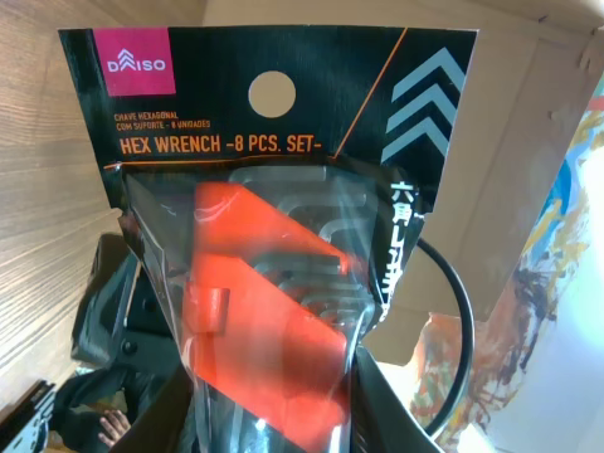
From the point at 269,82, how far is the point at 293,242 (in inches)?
1.27

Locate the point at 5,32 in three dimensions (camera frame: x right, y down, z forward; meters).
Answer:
(-0.228, -0.149, 0.297)

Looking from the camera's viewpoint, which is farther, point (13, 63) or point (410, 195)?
point (13, 63)

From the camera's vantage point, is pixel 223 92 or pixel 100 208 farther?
pixel 100 208

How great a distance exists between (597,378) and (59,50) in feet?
6.539

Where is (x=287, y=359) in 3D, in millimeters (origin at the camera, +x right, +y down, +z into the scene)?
(-3, 25, 77)

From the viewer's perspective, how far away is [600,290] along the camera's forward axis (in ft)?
5.261

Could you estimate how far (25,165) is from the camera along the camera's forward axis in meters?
0.370

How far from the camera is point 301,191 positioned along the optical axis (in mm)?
86

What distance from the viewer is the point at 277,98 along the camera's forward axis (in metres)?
0.082

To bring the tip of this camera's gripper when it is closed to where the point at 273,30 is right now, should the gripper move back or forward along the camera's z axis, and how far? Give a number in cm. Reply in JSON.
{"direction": "back", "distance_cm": 1.9}

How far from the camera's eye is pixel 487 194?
79.7 centimetres

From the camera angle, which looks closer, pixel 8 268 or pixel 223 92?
pixel 223 92

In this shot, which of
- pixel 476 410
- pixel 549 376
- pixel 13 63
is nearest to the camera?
pixel 13 63

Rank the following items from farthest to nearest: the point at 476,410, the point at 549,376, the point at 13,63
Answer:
the point at 476,410, the point at 549,376, the point at 13,63

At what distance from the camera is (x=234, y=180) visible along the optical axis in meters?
0.085

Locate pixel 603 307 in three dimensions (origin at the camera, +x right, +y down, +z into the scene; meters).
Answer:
(1.143, 0.309, 1.608)

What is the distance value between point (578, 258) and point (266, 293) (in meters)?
1.873

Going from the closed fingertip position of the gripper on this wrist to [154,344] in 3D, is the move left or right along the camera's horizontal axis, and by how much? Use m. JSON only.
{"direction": "left", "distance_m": 0.069}

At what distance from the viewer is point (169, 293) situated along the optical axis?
82 millimetres

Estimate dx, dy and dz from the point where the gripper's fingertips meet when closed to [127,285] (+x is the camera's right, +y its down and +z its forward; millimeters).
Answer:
(-75, -6, 92)

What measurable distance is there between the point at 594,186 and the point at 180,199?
1862 mm

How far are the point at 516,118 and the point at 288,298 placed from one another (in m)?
0.806

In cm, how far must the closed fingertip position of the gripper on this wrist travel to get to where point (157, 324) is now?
13.7

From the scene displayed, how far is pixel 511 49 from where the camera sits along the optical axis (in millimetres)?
729

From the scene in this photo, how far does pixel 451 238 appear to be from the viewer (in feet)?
2.711

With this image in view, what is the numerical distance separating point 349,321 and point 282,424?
0.023m
